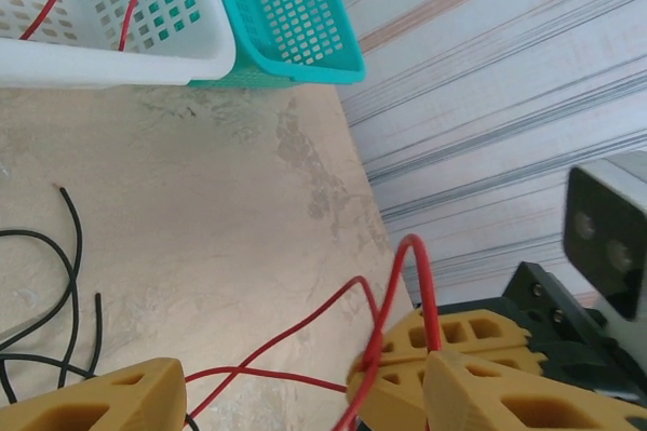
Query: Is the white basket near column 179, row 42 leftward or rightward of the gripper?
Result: Left.
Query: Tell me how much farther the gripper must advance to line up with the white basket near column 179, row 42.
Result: 25.6 cm.
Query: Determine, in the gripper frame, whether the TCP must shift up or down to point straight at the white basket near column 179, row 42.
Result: Up.
